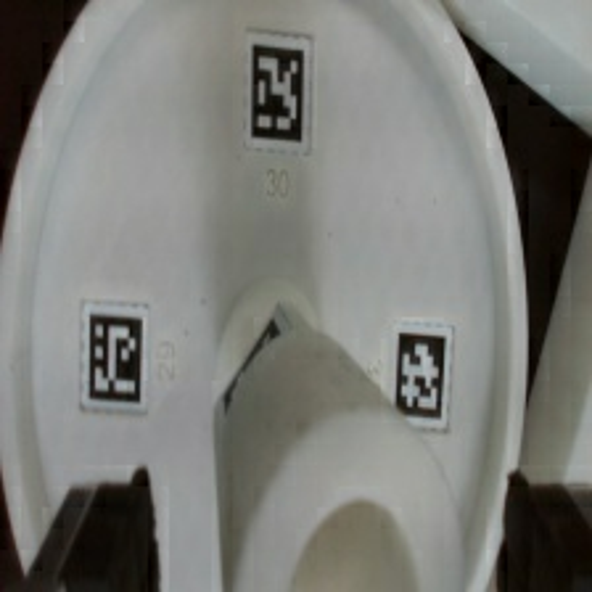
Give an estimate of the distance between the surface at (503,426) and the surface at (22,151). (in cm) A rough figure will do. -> roughly 19 centimeters
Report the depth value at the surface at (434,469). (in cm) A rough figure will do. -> roughly 7 centimeters
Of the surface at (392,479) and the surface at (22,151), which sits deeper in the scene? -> the surface at (22,151)
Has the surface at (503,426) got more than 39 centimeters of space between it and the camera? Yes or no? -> no
